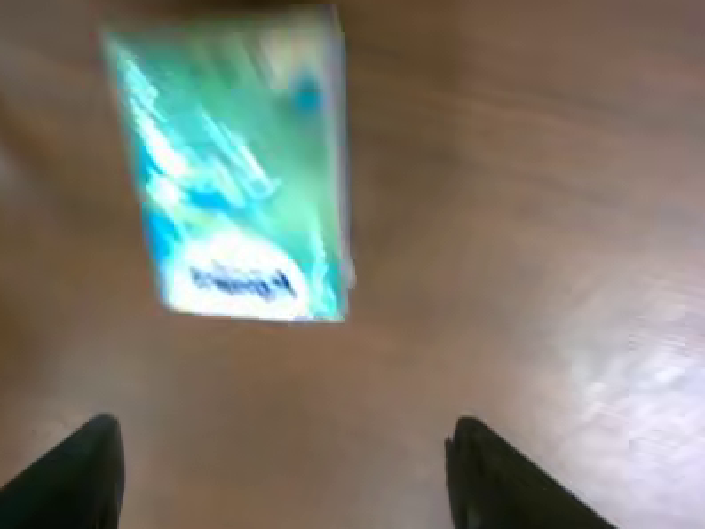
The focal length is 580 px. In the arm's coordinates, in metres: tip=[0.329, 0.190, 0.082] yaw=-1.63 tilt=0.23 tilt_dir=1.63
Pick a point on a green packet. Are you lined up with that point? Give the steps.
Green packet: at (229, 84)
Spot straight below the gripper: (333, 281)
Offset right in the picture ~ -0.025 m
Offset up in the picture ~ 0.048 m
Picture right, in the arm's axes = (cos(yaw), sin(yaw)) = (cos(-1.63), sin(-1.63)) = (-0.059, -0.998)
Picture up, in the arm's axes = (-sin(yaw), cos(yaw)) = (0.998, -0.059)
Move = offset right * picture right + offset up * picture up = -0.025 * (-0.059, -0.998) + 0.048 * (0.998, -0.059) = (0.049, 0.022) m
Goal = tip + move = (0.329, 0.190) + (0.049, 0.022) = (0.378, 0.212) m
Length of the move = sqrt(0.049**2 + 0.022**2) = 0.054 m
Lined up (within 0.02 m)? 0.054 >= 0.02, so no
